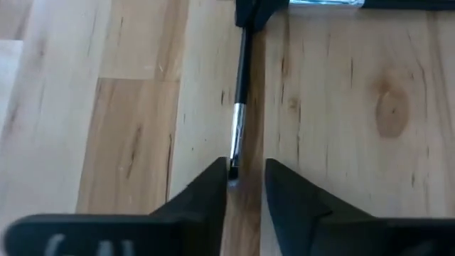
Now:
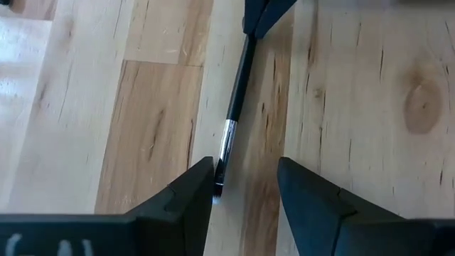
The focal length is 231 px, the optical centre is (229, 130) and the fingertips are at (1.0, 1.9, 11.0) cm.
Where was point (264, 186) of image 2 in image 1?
[244, 197]
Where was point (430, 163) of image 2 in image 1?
[402, 166]
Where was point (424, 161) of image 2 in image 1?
[396, 164]
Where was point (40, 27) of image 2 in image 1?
[10, 47]
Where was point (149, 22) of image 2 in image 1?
[124, 39]
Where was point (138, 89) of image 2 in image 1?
[115, 106]
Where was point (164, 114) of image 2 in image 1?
[142, 130]
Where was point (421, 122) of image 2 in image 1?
[392, 126]
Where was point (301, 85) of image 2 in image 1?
[277, 97]
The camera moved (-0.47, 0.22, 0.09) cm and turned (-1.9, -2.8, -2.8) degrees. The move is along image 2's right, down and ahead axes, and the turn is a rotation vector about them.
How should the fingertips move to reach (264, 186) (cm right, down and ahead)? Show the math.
Match in image 1: (244, 197)
Lens distortion: small
Corrected for the turn = (244, 197) rotated by (1.9, 2.8, 2.8) degrees = (252, 190)
Parallax in x = 252 - 264 = -12 px
Pixels from centre = 252 - 229 = 23 px
Depth = (focal length × move right - pixels from centre × move ahead) / parallax = (231 × (-0.47) - 23 × 0.09) / (-12) = (-108.57 - 2.07) / (-12) = -110.64 / (-12) = 9.2 cm
Right of the camera = (x - centre x) × depth / focal length = (264 - 229) × 9.2 / 231 = 1.4 cm
Down from the camera = (y - centre y) × depth / focal length = (186 - 130) × 9.2 / 231 = 2.2 cm
Offset = (right, down, depth) - fingertips = (1.4, 2.2, 9.2) - (1.0, 1.9, 11.0) = (0.4, 0.3, -1.8) cm
Would closing now pinch that exact spot? yes
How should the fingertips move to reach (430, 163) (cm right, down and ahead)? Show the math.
Match in image 1: (402, 166)
Lens distortion: small
Corrected for the turn = (402, 166) rotated by (1.9, 2.8, 2.8) degrees = (417, 168)
Parallax in x = 417 - 430 = -13 px
Pixels from centre = 417 - 229 = 188 px
Depth = (focal length × move right - pixels from centre × move ahead) / parallax = (231 × (-0.47) - 188 × 0.09) / (-13) = (-108.57 - 16.92) / (-13) = -125.49 / (-13) = 9.7 cm
Right of the camera ≈ 8.6 cm
Down from the camera ≈ 1.4 cm
Offset = (right, down, depth) - fingertips = (8.6, 1.4, 9.7) - (1.0, 1.9, 11.0) = (7.6, -0.5, -1.3) cm
Would closing now pinch that exact spot? no
